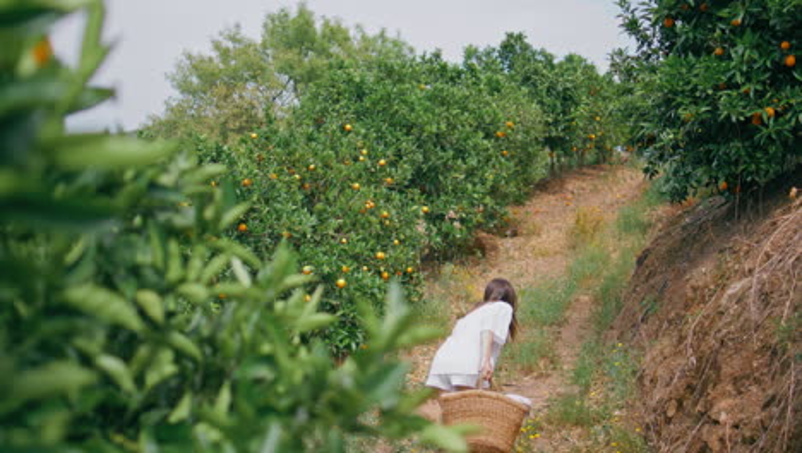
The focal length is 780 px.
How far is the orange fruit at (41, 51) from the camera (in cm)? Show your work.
Edge pixels: (42, 37), (42, 66)
Physical span ~ 4.3 cm
Span in the image = 66 - 37 = 29 px
Depth = focal length * physical span / span in the image = 780 * 4.3 / 29 = 115.7 cm
